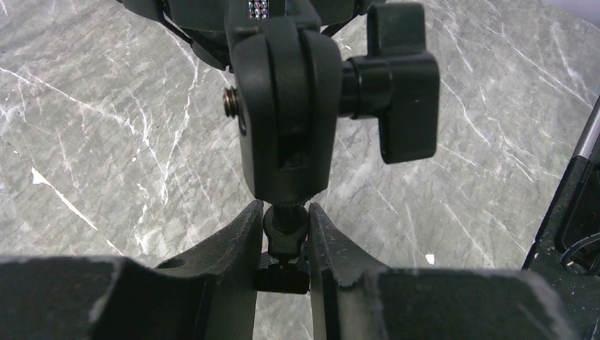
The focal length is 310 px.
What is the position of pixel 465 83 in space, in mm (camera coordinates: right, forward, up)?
(201, 367, 106)

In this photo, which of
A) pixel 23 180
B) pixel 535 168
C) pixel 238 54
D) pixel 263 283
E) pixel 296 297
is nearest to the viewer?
pixel 238 54

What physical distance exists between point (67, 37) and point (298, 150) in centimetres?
43.6

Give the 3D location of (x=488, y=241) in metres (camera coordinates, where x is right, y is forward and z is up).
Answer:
(0.181, 0.290, -0.067)

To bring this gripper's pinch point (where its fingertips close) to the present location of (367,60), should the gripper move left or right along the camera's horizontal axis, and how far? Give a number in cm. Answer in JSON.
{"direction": "right", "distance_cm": 2.5}

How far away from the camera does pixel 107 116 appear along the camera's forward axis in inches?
12.93

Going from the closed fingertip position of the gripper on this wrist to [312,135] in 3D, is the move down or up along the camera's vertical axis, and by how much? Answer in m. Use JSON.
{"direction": "up", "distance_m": 0.027}

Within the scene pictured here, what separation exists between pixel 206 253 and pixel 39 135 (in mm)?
343

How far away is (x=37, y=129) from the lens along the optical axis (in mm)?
319

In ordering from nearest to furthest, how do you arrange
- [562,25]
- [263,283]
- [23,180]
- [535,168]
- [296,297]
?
[263,283], [296,297], [23,180], [535,168], [562,25]

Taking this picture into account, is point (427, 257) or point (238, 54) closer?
point (238, 54)

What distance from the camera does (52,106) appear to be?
0.33 meters

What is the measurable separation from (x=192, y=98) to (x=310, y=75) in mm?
303

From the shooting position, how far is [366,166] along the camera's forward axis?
317 millimetres

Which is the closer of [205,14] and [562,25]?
[205,14]

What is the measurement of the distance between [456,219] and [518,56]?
252 mm

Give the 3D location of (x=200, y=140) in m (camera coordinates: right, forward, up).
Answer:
(-0.104, 0.321, 0.033)

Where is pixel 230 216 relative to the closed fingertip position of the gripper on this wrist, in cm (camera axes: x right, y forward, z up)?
(-5.9, 14.1, -2.5)

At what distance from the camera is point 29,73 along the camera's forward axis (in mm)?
347

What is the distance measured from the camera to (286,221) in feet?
0.40

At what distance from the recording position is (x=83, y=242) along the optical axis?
0.27 m

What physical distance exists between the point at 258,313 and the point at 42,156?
0.27m

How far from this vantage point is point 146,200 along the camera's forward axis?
0.960 feet

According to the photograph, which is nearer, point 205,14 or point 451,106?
point 205,14

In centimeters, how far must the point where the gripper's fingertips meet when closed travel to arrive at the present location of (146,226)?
19.3

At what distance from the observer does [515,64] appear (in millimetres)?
383
